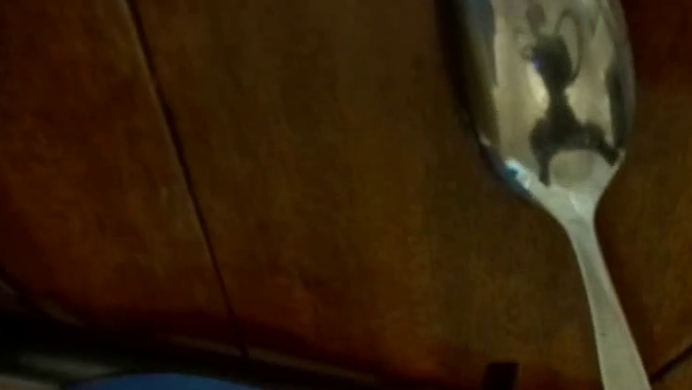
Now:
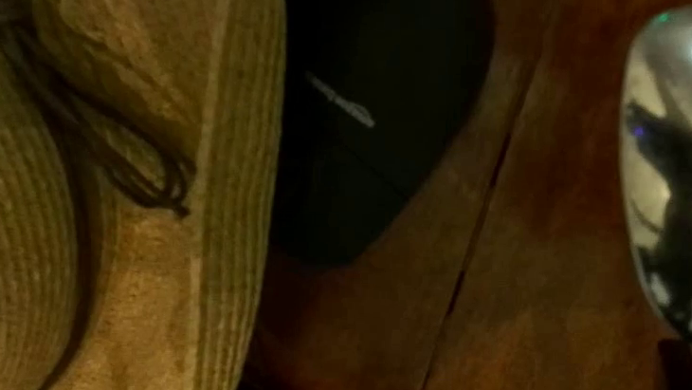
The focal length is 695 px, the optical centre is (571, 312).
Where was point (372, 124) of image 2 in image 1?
out of view
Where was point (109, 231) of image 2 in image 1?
out of view
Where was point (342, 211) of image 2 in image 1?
out of view
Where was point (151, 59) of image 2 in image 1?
out of view
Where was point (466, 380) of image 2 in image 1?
[259, 235]
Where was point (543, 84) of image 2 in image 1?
out of view
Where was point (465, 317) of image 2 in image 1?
[205, 150]
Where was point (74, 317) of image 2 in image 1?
out of view
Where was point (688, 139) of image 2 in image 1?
moved
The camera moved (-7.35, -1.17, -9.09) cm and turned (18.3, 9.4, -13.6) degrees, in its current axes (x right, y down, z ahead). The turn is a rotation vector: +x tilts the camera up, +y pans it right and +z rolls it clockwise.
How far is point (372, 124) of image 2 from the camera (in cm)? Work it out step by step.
In image 1: out of view, so can't triangulate
Estimated depth ≈ 19.9 cm
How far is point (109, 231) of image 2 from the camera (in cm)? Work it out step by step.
In image 1: out of view, so can't triangulate
Estimated depth ≈ 19.5 cm
